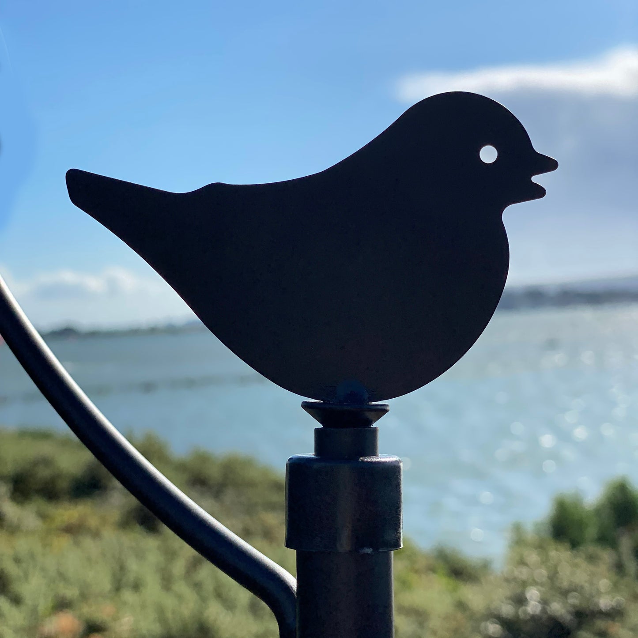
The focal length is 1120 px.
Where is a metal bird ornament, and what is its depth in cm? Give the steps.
Location: (345, 249)
Opposite edges: (166, 280), (541, 196)
Apparent size = √((541 − 166)² + (280 − 196)²) = 384 px
Real size ≈ 9.8 cm
Distance from the camera = focal length × real size / apparent size = 1120 × 9.8 / 384 = 28.6 cm
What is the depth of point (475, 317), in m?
0.286
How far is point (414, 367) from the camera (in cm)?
28.6
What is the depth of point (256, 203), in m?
0.285
